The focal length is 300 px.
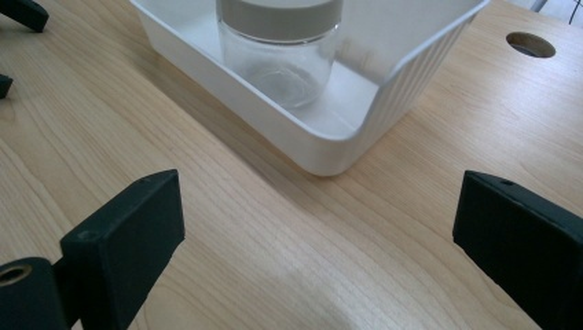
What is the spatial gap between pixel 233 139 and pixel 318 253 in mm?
102

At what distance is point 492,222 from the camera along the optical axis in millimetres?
79

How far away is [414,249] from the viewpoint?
17.7cm

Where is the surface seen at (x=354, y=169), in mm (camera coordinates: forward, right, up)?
(209, 44, -4)

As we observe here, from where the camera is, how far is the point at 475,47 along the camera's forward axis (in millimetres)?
311

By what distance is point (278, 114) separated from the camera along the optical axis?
17.0cm

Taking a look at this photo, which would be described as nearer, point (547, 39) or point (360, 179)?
point (360, 179)

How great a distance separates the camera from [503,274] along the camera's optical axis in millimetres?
77

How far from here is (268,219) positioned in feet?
0.600

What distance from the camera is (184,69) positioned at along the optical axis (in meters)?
0.237

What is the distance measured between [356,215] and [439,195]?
61mm

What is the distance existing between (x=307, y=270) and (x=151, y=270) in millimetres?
106

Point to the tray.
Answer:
(404, 103)

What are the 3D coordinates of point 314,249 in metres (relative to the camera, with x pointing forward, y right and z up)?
(0.173, 0.013, -0.049)

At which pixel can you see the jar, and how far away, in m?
(278, 47), 0.171 m

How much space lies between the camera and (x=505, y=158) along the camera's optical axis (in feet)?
0.734

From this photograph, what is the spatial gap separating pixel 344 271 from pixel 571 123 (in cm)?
24.3

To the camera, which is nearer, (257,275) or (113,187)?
(257,275)

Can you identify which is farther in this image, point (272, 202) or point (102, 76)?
point (102, 76)
